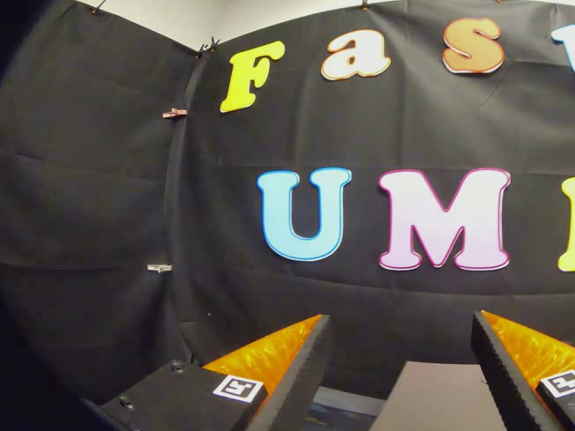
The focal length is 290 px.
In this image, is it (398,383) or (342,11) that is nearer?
(398,383)

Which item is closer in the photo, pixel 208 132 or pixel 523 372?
pixel 523 372

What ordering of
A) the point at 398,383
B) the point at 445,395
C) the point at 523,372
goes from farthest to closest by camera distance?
1. the point at 398,383
2. the point at 445,395
3. the point at 523,372

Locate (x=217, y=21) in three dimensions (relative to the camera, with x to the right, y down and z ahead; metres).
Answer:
(-0.624, -1.345, 1.433)

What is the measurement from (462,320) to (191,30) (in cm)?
202.5

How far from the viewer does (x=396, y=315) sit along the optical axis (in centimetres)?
70.5

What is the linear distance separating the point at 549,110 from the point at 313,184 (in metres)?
0.73

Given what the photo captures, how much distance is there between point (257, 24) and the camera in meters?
1.18

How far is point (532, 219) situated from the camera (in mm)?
519

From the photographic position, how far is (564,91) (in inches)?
17.39

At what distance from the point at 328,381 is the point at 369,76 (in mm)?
1132

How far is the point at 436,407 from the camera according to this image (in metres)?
0.26

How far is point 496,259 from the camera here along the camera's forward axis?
570 mm

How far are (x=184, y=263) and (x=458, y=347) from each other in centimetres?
105.3

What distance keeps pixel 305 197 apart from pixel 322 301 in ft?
1.17

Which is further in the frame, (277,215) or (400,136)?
(277,215)

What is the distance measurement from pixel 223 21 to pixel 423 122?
1511 millimetres

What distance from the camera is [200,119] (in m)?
1.17

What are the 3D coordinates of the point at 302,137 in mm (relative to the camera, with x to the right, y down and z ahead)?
(35, -281, 891)

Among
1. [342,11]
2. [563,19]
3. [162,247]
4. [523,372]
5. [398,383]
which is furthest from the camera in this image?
[162,247]

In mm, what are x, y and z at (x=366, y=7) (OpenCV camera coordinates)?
(200, -911, 811)

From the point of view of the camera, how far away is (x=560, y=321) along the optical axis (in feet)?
1.48

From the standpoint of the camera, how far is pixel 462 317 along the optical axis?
60.8cm
